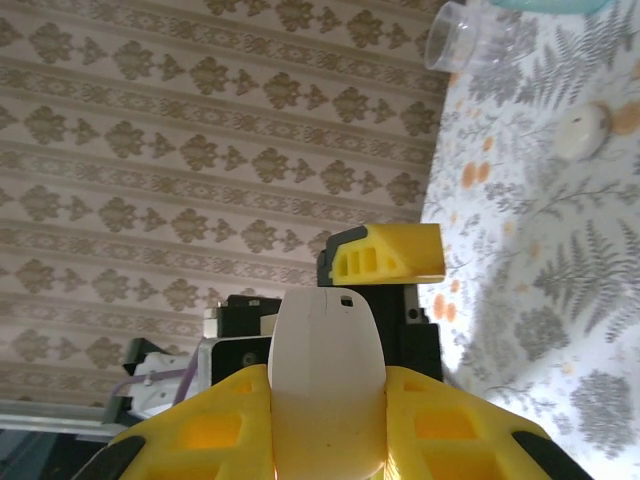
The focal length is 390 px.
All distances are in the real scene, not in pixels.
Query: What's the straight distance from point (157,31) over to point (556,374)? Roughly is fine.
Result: 79 cm
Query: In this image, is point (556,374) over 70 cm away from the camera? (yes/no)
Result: No
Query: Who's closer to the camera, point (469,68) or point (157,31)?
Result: Point (469,68)
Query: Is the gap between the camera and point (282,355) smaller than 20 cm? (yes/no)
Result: Yes
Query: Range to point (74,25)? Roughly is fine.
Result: 68 cm
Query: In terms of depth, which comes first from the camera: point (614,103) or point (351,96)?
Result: Point (614,103)
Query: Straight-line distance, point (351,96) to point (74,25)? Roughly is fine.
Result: 51 cm
